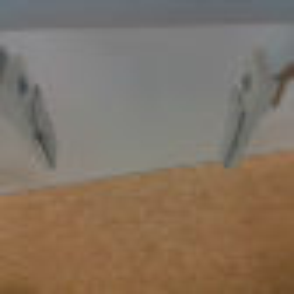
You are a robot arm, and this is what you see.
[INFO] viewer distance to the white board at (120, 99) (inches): 18
